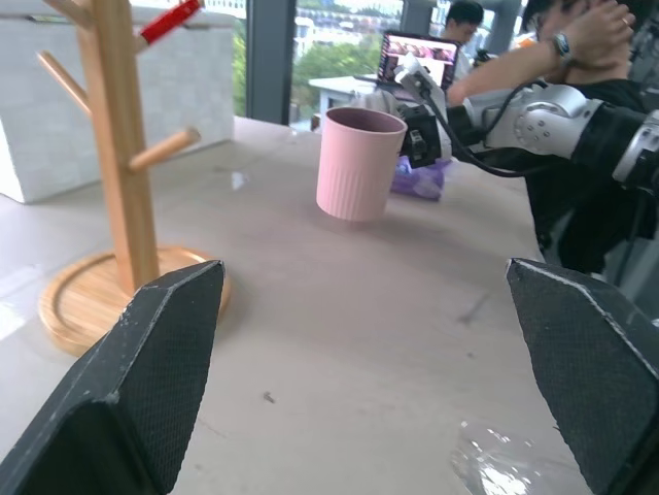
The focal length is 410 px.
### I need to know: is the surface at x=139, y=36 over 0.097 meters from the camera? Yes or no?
yes

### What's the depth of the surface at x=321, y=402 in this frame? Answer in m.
0.240 meters

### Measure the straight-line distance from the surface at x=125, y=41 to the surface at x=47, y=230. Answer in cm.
24.4 centimeters

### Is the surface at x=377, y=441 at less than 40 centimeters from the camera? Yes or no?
yes

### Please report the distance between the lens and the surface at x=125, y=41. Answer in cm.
21.0 centimeters

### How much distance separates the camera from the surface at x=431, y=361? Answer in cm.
28.0 centimeters

